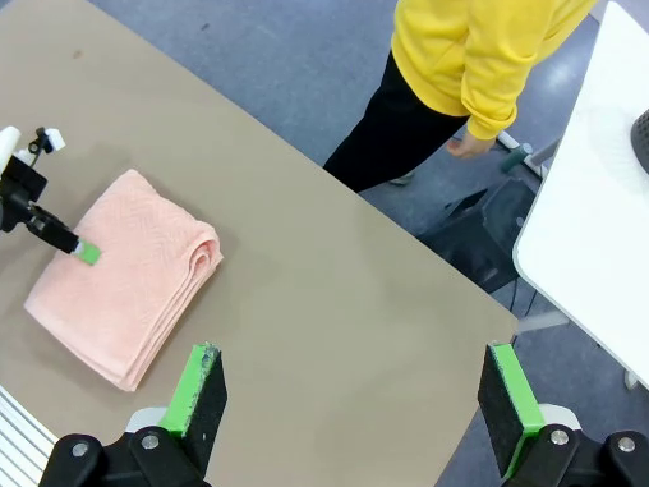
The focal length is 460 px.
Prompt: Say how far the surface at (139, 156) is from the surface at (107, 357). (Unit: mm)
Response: About 324 millimetres.

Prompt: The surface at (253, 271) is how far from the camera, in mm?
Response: About 697 millimetres.

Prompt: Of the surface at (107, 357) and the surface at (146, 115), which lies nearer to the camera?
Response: The surface at (107, 357).

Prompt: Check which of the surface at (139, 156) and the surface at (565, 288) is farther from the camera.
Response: The surface at (565, 288).

